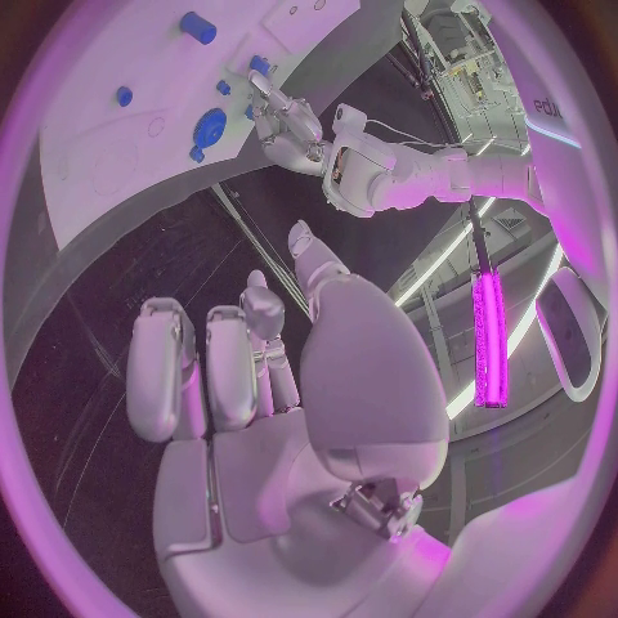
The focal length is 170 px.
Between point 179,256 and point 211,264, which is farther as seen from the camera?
point 211,264

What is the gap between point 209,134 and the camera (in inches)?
7.68

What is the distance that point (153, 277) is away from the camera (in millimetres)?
553

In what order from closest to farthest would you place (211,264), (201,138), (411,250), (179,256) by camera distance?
(201,138) → (179,256) → (211,264) → (411,250)

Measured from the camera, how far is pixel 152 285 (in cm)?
55.2

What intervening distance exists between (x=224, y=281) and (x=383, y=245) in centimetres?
109.3

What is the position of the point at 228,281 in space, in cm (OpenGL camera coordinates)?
(-39.3, 11.4, -86.7)

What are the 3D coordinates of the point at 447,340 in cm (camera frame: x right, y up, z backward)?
(226.1, -40.5, -214.1)

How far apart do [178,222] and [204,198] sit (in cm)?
16.9

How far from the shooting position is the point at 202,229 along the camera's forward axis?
72.8 centimetres

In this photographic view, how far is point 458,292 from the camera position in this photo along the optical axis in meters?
2.26

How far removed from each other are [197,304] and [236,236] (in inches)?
14.33

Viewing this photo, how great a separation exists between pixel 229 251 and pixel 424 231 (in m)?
1.41

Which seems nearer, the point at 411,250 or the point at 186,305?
the point at 186,305

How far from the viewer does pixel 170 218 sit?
58.3 centimetres

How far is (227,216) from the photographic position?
0.80 m

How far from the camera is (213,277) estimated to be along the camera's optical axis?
2.610 ft

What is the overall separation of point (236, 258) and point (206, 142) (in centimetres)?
72.9

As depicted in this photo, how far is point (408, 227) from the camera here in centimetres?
112.5

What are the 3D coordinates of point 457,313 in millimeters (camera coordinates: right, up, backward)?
(2545, -70, -2179)

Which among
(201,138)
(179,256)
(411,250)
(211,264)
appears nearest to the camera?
(201,138)

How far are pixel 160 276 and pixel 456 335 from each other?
3355 millimetres
